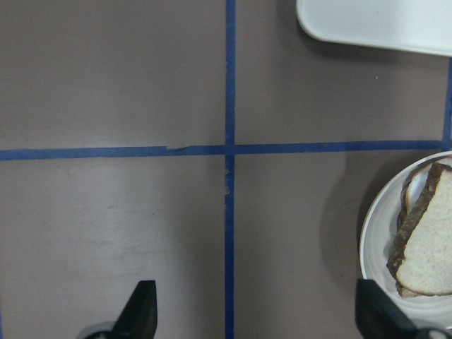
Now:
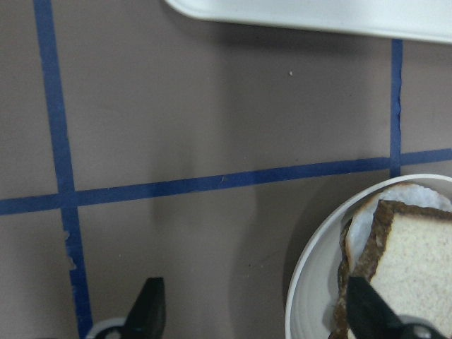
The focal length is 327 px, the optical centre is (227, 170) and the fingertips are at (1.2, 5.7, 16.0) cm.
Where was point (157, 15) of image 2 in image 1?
[295, 37]
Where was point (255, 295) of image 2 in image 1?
[337, 228]
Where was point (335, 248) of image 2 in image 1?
[396, 201]
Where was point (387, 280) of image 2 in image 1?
[434, 217]
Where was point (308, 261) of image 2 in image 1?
[378, 207]
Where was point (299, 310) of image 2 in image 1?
[368, 240]
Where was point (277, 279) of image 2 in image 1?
[354, 218]
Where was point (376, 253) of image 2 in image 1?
[428, 196]
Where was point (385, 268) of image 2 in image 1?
[433, 208]
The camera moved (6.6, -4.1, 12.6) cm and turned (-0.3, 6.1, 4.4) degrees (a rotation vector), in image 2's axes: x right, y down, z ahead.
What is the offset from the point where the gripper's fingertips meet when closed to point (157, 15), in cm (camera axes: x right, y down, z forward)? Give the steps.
Match in image 1: (295, 37)
Lens distortion: small
Corrected for the turn = (295, 37) rotated by (0.3, -6.1, -4.4) degrees = (249, 34)
Parallax in x = 249 - 157 = 92 px
Pixels from centre = 249 - 227 = 22 px
Depth = (focal length × move right - pixels from centre × move ahead) / parallax = (327 × 6.6 - 22 × 12.6) / 92 = (2158.2 - 277.2) / 92 = 1881 / 92 = 20.4 cm
Right of the camera = (x - centre x) × depth / focal length = (157 - 227) × 20.4 / 327 = -4.4 cm
Down from the camera = (y - centre y) × depth / focal length = (15 - 170) × 20.4 / 327 = -9.7 cm
Offset = (right, down, depth) - fingertips = (-4.4, -9.7, 20.4) - (1.2, 5.7, 16.0) = (-5.6, -15.4, 4.4) cm
Between the fingers? no
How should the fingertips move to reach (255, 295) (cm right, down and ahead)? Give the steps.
Match in image 1: (337, 228)
Lens distortion: small
Corrected for the turn = (337, 228) rotated by (0.3, -6.1, -4.4) degrees = (303, 218)
Parallax in y = 218 - 295 = -77 px
Pixels from centre = 218 - 170 = 48 px
Depth = (focal length × move down - pixels from centre × move ahead) / parallax = (327 × (-4.1) - 48 × 12.6) / (-77) = (-1340.7 - 604.8) / (-77) = -1945.5 / (-77) = 25.3 cm
Right of the camera = (x - centre x) × depth / focal length = (255 - 227) × 25.3 / 327 = 2.2 cm
Down from the camera = (y - centre y) × depth / focal length = (295 - 170) × 25.3 / 327 = 9.7 cm
Offset = (right, down, depth) - fingertips = (2.2, 9.7, 25.3) - (1.2, 5.7, 16.0) = (1.0, 4.0, 9.3) cm
Between the fingers? no
